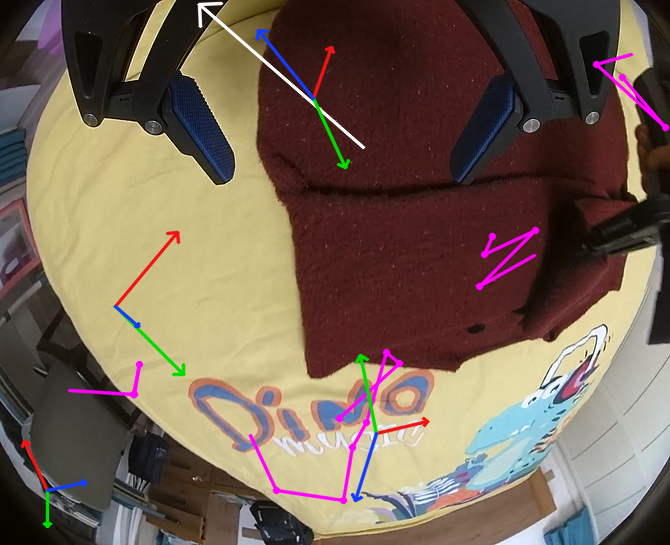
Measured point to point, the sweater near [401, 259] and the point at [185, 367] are 294 mm apart.
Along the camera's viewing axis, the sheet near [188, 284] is 223 mm out.
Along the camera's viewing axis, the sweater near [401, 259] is 208 mm out.
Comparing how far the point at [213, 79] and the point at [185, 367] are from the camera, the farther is the point at [185, 367].
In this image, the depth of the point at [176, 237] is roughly 202 mm.
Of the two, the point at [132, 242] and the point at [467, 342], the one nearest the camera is the point at [132, 242].
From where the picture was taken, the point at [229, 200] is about 194 mm away.
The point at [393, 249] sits 204 mm from the camera.
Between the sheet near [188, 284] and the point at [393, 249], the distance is 195 mm.
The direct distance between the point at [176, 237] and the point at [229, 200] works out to 67 mm.
